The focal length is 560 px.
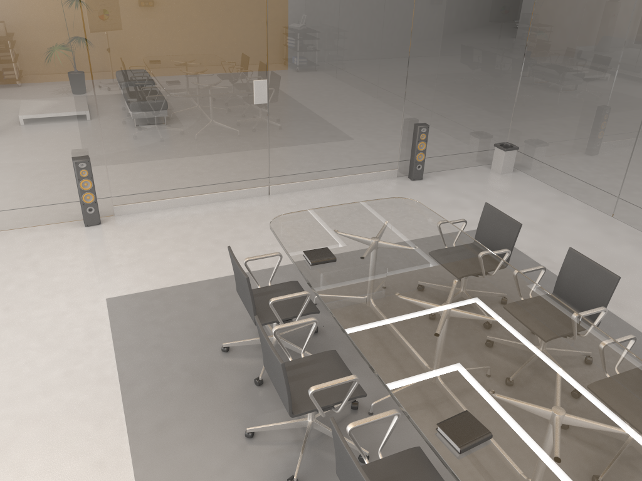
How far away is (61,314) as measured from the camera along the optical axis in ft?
14.1

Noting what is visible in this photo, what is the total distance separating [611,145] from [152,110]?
16.1 feet

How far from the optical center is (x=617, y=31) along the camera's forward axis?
5.82 metres

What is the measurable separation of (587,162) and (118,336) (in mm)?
5385

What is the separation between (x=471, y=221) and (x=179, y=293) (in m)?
3.20

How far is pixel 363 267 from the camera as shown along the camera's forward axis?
12.0ft

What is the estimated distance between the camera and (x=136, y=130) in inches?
218

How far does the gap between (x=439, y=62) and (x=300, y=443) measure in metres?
4.93

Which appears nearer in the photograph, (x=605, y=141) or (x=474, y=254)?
(x=474, y=254)

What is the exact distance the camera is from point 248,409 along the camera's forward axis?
3489 millimetres

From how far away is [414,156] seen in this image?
6866mm

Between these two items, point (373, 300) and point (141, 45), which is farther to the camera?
point (141, 45)

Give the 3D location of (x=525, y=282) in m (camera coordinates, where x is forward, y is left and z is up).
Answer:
(3.57, -1.32, -0.27)

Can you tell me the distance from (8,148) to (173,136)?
1.51 metres

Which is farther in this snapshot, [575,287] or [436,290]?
[575,287]

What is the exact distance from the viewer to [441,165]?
24.0 feet

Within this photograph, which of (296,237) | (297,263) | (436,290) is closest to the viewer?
(436,290)

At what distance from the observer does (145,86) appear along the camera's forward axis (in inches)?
213

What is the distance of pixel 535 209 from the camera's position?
250 inches

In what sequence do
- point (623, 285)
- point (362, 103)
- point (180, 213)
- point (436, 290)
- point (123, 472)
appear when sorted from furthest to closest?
point (362, 103) > point (180, 213) > point (623, 285) > point (436, 290) > point (123, 472)

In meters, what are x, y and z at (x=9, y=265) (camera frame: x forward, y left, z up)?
(4.92, 2.76, -0.22)

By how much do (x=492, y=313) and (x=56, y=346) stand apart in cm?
300

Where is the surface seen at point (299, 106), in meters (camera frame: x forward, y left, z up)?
(6.13, 0.23, 1.48)
